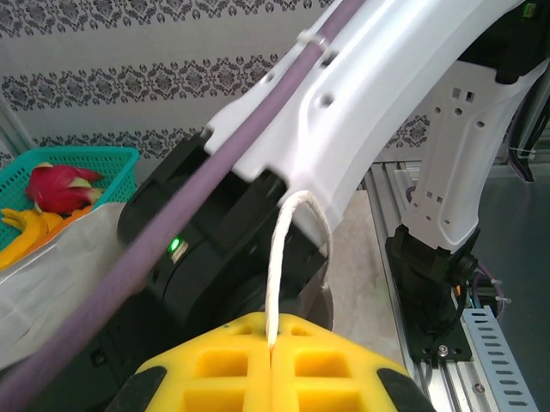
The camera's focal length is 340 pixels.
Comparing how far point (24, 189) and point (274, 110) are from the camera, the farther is point (24, 189).
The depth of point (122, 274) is 94 mm.
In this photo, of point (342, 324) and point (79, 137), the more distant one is point (79, 137).
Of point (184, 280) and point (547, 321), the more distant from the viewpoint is point (547, 321).
